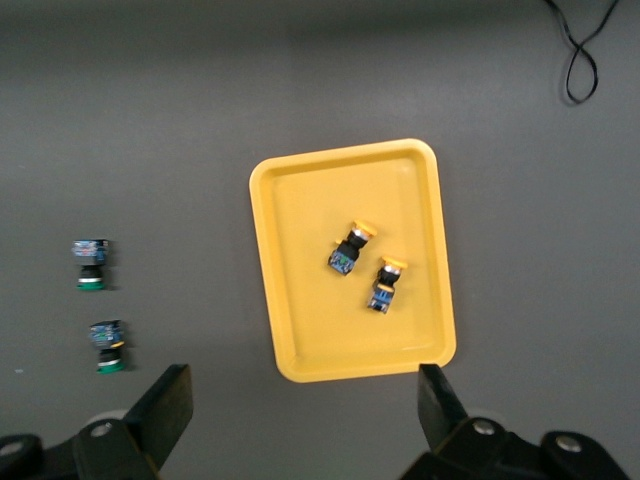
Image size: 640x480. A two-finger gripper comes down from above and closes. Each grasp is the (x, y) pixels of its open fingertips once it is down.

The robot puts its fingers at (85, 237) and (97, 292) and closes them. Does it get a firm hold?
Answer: Yes

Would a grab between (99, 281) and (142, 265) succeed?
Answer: No

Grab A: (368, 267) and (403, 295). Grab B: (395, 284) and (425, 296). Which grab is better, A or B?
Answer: A

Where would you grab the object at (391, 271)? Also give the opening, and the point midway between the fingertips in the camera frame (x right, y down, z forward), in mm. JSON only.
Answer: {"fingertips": [[369, 276], [400, 290]], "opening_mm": 51, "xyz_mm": [93, 62, 576]}

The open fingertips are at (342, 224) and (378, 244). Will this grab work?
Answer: Yes

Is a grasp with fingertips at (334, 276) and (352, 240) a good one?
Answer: No

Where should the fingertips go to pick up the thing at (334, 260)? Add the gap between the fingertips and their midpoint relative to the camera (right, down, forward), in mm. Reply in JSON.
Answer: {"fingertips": [[336, 236], [366, 256]], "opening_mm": 53, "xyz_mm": [42, 7, 574]}

